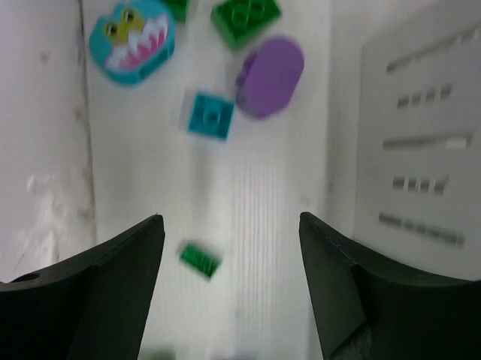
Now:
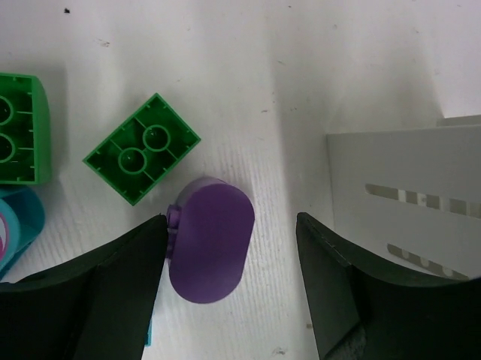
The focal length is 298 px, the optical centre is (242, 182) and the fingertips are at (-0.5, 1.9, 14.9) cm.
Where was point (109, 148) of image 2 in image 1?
[230, 4]
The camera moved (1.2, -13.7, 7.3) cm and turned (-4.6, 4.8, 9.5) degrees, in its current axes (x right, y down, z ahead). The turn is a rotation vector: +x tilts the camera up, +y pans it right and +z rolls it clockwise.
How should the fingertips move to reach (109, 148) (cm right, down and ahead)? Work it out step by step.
In image 1: (230, 4)
Lens distortion: small
Without the rotation = (230, 4) rotated by (4.6, -4.8, -9.5) degrees = (170, -25)
Parallax in y = -25 - 148 = -173 px
Pixels from centre = -25 - 182 = -207 px
Depth = (focal length · move down - pixels from centre · move ahead) / parallax = (298 · (-13.7) - (-207) · 7.3) / (-173) = (-4082.6 - (-1511.1)) / (-173) = -2571.5 / (-173) = 14.9 cm
Right of the camera = (x - centre x) · depth / focal length = (109 - 242) · 14.9 / 298 = -6.7 cm
Down from the camera = (y - centre y) · depth / focal length = (148 - 182) · 14.9 / 298 = -1.7 cm
Offset = (right, down, depth) - fingertips = (-6.7, -1.7, 14.9) - (-0.5, 1.9, 14.9) = (-6.2, -3.6, 0.0) cm
Between the fingers? no
